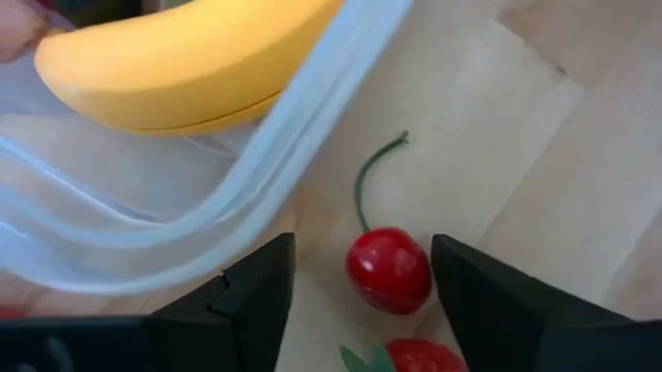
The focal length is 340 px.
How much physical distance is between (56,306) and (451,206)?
0.137 metres

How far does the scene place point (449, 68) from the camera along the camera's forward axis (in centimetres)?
12.6

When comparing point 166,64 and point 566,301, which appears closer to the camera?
point 566,301

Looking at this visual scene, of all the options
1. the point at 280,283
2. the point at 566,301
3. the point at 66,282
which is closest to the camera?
the point at 566,301

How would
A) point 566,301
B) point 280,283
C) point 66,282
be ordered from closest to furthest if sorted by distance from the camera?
point 566,301, point 280,283, point 66,282

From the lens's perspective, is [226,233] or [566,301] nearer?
[566,301]

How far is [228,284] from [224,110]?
0.179 feet

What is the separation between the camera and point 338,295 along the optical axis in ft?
0.375

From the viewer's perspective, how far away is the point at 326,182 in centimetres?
11.8

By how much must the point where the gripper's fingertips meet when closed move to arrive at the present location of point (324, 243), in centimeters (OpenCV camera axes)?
(-1.3, -0.1, 0.6)

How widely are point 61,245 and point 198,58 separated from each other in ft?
0.266

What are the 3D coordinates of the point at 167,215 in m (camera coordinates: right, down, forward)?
(-0.057, 0.009, 0.114)

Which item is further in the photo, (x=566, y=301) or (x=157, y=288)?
(x=157, y=288)

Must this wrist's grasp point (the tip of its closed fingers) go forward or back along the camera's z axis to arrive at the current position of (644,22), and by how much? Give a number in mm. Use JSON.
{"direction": "forward", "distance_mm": 23}

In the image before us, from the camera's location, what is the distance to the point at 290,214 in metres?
0.116

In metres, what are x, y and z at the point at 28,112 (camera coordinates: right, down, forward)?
(-0.103, -0.026, 0.112)

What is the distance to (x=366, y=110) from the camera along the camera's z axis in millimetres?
122

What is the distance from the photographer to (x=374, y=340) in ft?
0.372

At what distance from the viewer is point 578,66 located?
5.11 inches

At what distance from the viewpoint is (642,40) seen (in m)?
0.132

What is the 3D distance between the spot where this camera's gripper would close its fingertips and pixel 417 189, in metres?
0.030

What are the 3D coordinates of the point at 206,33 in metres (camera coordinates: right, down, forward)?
(-0.036, -0.044, 0.094)

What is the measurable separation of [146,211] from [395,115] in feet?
0.307

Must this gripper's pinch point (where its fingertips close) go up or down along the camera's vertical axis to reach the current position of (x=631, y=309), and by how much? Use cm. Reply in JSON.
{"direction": "down", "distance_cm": 2.5}

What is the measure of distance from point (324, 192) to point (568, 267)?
3.67 inches

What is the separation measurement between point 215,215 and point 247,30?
0.060 m

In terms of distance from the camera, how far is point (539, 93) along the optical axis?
12.8cm
